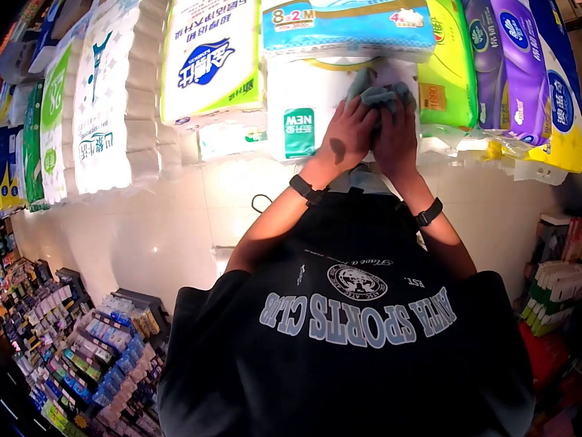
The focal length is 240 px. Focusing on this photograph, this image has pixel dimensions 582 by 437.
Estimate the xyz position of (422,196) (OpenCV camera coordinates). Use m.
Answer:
(0.236, -0.042, 0.383)

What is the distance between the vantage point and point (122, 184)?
517 millimetres

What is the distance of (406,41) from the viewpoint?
0.298 meters

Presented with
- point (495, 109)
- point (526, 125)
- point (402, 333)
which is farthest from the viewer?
point (495, 109)

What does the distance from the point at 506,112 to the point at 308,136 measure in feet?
1.335

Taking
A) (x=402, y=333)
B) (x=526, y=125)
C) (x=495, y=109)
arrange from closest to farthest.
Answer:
(x=402, y=333), (x=526, y=125), (x=495, y=109)

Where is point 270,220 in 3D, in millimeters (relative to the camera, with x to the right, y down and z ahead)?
(-34, 3, 409)

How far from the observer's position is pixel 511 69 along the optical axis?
0.759 feet

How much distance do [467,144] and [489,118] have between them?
1.104 feet

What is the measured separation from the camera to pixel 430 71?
37.9cm

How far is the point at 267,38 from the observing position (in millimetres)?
333

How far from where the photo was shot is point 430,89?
1.284ft

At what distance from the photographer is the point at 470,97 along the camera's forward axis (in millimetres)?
375

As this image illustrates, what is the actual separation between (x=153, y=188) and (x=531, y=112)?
0.953 metres

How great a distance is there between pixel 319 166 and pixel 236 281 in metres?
0.232

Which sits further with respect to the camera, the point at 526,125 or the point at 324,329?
the point at 526,125

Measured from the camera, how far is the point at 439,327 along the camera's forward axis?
0.209 m

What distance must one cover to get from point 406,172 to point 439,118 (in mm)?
174

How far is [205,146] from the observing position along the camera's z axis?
0.879 metres

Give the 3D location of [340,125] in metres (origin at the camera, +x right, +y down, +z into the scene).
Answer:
(0.085, -0.168, 0.402)

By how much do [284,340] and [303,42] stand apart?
438 mm

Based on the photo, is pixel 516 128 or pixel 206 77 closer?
pixel 516 128
